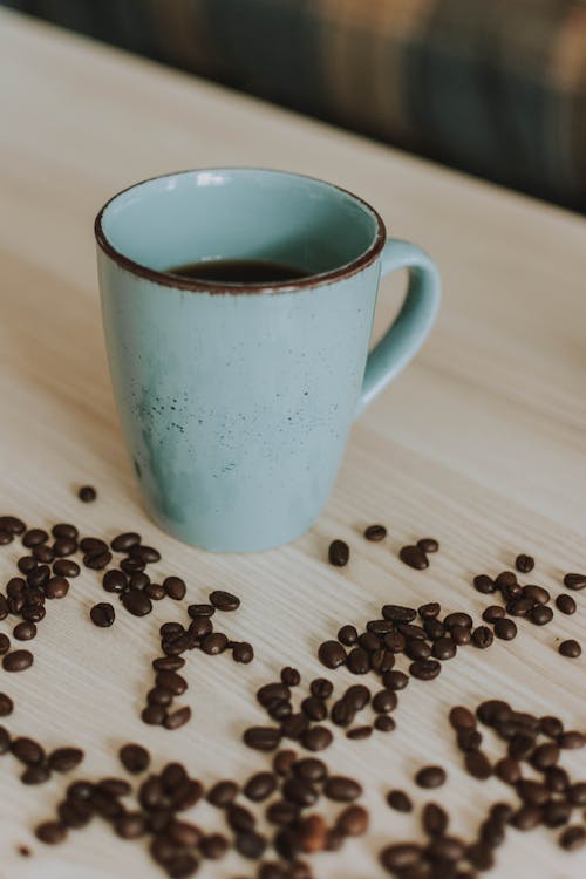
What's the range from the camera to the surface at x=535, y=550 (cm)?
50.3 cm or so.
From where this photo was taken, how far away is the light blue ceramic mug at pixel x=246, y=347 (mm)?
I'd say 445 mm.
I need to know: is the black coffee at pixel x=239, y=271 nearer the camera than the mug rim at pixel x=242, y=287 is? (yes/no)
no
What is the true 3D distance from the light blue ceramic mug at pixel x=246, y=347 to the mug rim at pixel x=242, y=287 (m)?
Around 0.019 m.
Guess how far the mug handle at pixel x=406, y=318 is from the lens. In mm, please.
Around 510 mm.
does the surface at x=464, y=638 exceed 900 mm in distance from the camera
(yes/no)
no
